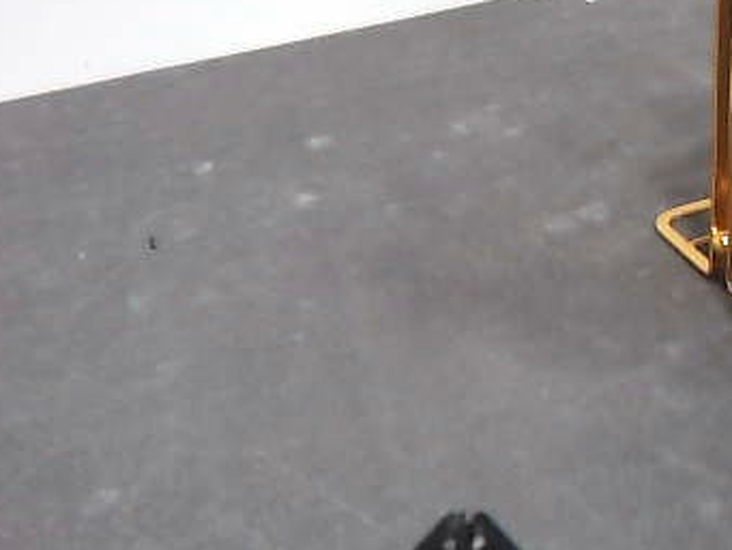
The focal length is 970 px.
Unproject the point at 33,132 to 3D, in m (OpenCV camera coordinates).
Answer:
(-0.203, -0.086, 0.635)

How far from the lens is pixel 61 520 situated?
0.319m

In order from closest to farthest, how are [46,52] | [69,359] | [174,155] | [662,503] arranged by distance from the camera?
[662,503] < [69,359] < [174,155] < [46,52]

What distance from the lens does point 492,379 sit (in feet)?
1.126

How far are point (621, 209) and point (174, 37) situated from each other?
1.258 ft

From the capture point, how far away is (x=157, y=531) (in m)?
0.307

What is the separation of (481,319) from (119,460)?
5.58 inches

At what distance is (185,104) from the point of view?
635 millimetres

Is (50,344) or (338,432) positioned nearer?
(338,432)

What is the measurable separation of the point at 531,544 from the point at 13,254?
31.7 cm

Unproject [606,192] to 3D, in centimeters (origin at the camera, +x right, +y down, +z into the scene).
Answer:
(11.1, -3.9, 44.6)

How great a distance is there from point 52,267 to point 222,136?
0.148 m

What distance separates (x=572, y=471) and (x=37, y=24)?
0.522m

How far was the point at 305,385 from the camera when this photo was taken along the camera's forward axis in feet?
1.178

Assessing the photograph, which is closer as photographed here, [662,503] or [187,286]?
[662,503]

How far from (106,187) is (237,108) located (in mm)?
110

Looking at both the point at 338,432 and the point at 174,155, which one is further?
the point at 174,155

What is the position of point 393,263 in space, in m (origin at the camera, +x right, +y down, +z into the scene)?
(0.012, -0.005, 0.424)

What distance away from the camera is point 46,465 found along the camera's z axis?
0.345 m

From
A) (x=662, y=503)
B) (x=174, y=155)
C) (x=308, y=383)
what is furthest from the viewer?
(x=174, y=155)

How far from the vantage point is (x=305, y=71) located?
0.652 metres

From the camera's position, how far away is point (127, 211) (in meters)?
0.514

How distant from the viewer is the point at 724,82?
1.120 feet
